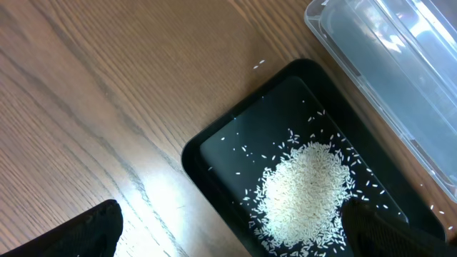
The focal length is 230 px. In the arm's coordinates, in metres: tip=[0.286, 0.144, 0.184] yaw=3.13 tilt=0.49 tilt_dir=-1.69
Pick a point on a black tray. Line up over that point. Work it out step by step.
Black tray: pixel (298, 93)
Where the gripper would land: (219, 161)
Error right in the picture ≈ 0.097 m
Error up in the picture ≈ 0.086 m
Picture right, in the arm's axes = (cos(yaw), sin(yaw)) = (cos(3.13), sin(3.13)) = (-1.000, 0.012)
Picture up, in the arm's axes = (-sin(yaw), cos(yaw)) = (-0.012, -1.000)
Move = error right × picture right + error up × picture up = 0.097 × (-1.000, 0.012) + 0.086 × (-0.012, -1.000) = (-0.098, -0.085) m
New position = tip + move = (0.286, 0.144) + (-0.098, -0.085) = (0.188, 0.059) m
Length of the move = √((-0.098)² + (-0.085)²) = 0.130 m
Lined up before the move (within 0.02 m)? 0.130 ≥ 0.02, so no
